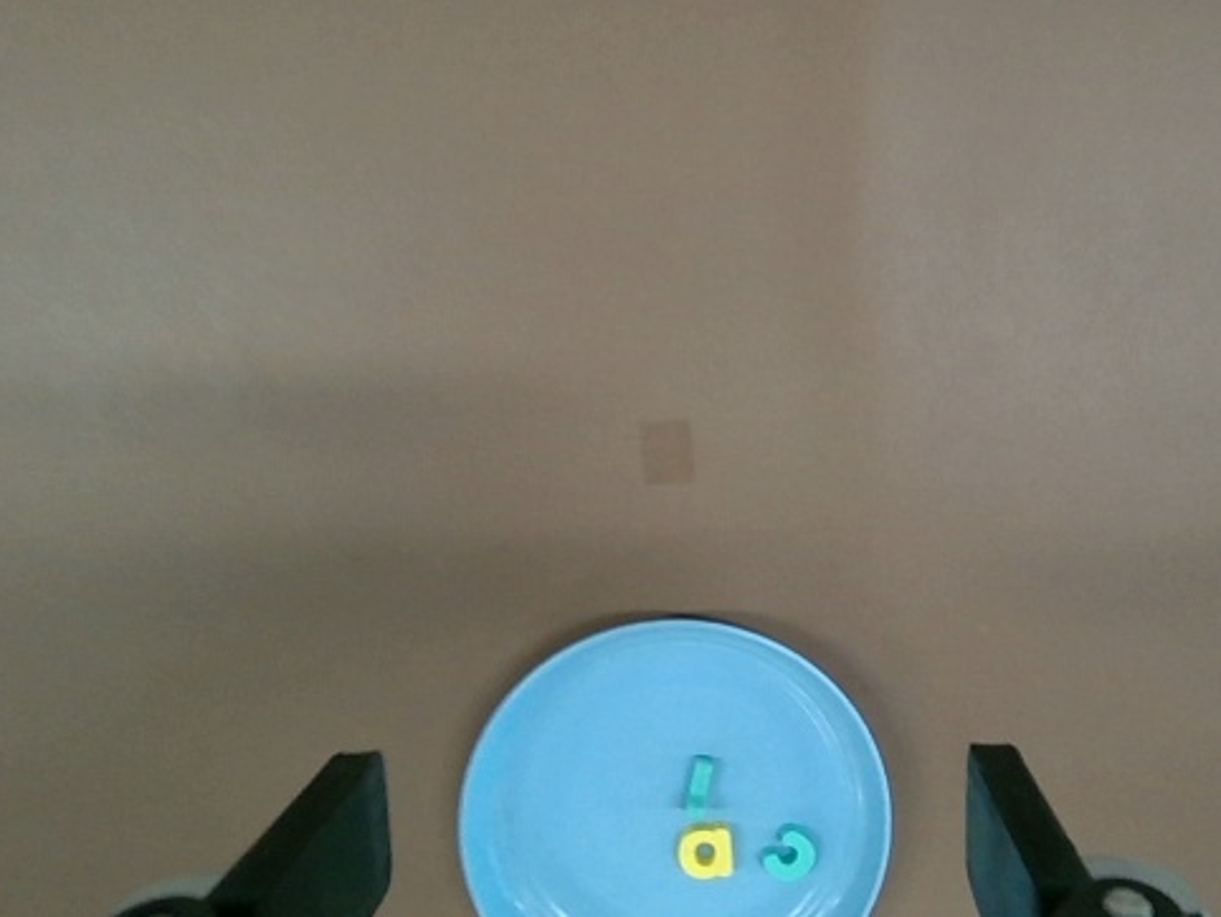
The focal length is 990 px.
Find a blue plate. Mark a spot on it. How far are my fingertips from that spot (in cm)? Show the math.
Where the fingertips would meet: pixel (683, 772), depth ≈ 16.4 cm
Blue plate: pixel (677, 832), depth ≈ 47.5 cm
Ahead = object depth - fingertip depth = 47.5 - 16.4 = 31.1 cm
Right of the fingertips ≈ -2.2 cm
Down from the fingertips ≈ 14.7 cm
Total distance = √(ahead² + right² + down²) = √(31.1² + (-2.2)² + 14.7²) = 34.5 cm
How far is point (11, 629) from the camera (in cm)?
46.0
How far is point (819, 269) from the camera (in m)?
0.46
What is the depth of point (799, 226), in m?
0.46
